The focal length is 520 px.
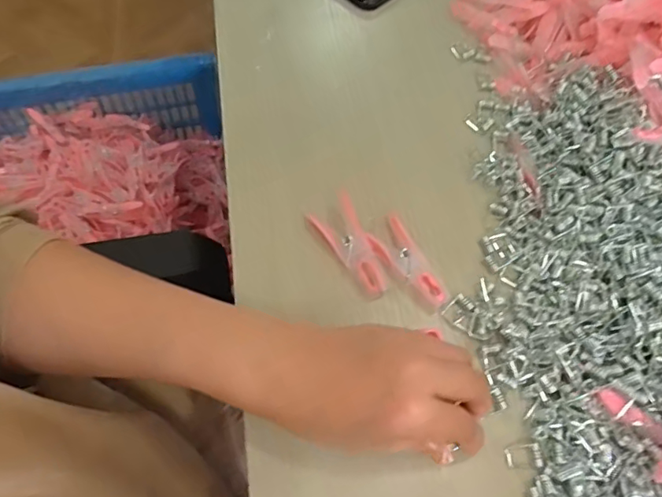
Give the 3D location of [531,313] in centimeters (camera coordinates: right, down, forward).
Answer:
(14.2, 4.6, 36.4)

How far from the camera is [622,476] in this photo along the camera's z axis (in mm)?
308

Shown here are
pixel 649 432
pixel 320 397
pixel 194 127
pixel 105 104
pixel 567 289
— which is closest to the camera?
pixel 320 397

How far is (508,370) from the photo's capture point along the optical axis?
1.118 ft

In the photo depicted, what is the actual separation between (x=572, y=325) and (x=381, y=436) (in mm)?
172

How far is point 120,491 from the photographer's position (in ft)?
1.016

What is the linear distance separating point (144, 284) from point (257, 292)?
8.1 centimetres

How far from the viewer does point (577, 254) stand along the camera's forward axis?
1.216ft

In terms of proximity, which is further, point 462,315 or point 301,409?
point 462,315

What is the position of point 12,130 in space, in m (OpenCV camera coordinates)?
(-0.524, -0.195, 0.877)

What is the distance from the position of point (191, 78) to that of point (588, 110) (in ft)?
2.258

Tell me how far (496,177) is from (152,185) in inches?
22.01

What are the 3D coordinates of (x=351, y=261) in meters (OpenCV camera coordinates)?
(0.015, 0.009, 0.364)

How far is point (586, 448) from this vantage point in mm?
316

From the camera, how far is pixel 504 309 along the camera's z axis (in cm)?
36.4

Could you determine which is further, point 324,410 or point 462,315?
point 462,315

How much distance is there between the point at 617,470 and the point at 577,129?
0.258 m

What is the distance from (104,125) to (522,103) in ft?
2.289

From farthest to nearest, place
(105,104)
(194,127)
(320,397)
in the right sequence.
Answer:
(194,127)
(105,104)
(320,397)

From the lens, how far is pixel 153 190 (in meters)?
0.801

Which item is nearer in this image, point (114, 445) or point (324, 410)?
point (324, 410)

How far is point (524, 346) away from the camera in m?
0.346

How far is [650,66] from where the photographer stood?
402 mm
